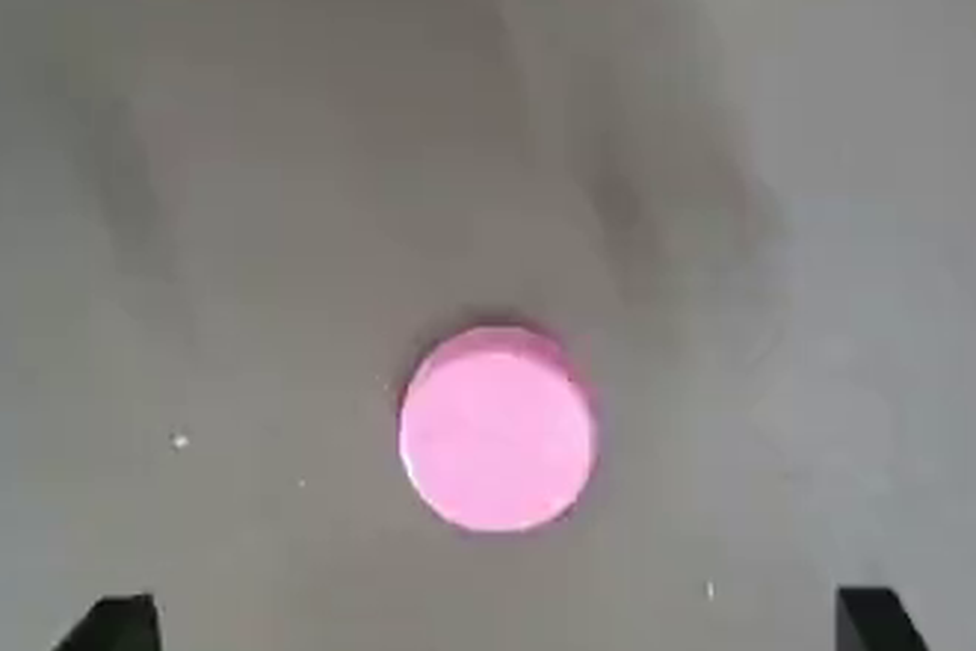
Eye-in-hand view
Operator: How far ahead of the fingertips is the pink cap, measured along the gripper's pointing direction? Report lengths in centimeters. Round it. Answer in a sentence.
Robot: Projected onto the approach axis, the distance from the fingertips to the pink cap comes to 7 cm.
